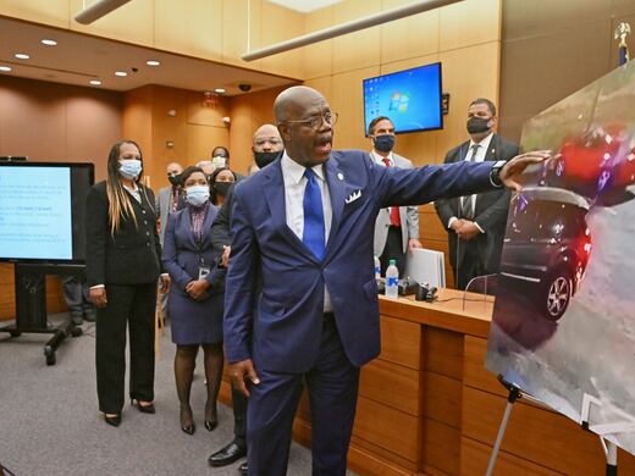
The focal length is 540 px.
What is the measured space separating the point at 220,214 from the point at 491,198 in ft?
5.62

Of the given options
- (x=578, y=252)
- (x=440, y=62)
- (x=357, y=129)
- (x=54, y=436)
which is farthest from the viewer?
(x=357, y=129)

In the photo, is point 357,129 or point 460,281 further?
point 357,129

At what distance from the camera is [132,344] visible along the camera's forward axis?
3.20 meters

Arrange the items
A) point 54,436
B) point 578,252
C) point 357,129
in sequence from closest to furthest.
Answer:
1. point 578,252
2. point 54,436
3. point 357,129

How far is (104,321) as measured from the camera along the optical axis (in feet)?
9.92

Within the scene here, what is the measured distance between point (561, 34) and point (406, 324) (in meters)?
3.74

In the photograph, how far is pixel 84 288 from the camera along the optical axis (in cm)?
556

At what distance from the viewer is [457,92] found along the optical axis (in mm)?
5466

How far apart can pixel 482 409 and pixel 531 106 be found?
12.3 feet

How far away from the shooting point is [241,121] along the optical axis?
858cm

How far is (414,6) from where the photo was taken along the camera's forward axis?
4581 mm

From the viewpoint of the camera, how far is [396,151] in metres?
6.17

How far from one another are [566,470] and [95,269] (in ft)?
7.90

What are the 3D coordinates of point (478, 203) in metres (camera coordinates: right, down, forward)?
(1.05, -0.23, 3.47)

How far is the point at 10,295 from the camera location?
5413 millimetres

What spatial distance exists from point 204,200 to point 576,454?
216 centimetres

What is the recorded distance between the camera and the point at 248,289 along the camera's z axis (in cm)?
174

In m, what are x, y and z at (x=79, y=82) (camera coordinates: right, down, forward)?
(-3.57, -2.34, 8.13)

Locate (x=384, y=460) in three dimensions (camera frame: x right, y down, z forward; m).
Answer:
(0.30, 1.00, 2.40)

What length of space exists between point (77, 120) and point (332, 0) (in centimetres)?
450

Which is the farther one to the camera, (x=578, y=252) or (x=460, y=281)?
(x=460, y=281)
